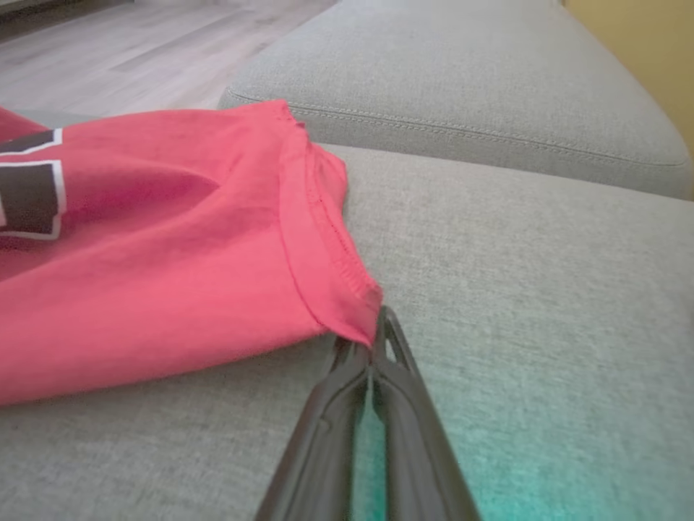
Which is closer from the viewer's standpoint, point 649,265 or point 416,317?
point 416,317

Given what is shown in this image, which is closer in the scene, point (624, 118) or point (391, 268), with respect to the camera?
point (391, 268)

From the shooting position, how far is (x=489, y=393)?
0.100m

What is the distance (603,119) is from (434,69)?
18.3 cm

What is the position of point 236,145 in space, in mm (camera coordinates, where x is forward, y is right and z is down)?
(169, -50, -52)

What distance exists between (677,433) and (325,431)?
10.6 cm

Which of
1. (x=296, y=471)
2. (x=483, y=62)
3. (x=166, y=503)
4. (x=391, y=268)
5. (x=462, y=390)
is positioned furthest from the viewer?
(x=483, y=62)

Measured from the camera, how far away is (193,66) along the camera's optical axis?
1477mm

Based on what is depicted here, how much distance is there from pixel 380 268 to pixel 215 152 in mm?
94

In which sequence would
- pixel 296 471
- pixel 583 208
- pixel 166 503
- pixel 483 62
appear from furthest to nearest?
pixel 483 62 → pixel 583 208 → pixel 166 503 → pixel 296 471

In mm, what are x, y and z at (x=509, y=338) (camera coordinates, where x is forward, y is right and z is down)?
(115, 55, 26)

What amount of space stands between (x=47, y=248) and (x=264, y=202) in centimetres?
7.8

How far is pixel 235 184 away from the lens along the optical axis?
142 millimetres

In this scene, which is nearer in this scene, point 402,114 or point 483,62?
point 402,114

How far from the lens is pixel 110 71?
1.416 m

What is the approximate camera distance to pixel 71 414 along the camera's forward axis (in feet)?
0.305

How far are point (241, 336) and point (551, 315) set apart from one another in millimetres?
106

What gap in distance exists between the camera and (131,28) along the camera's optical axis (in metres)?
1.873

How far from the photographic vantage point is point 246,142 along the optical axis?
16.9cm

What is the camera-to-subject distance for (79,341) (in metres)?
0.093

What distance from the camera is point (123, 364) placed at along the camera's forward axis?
0.300 ft

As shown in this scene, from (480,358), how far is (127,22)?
2.553m

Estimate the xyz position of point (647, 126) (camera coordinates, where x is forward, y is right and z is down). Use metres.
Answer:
(0.356, 0.313, -0.140)
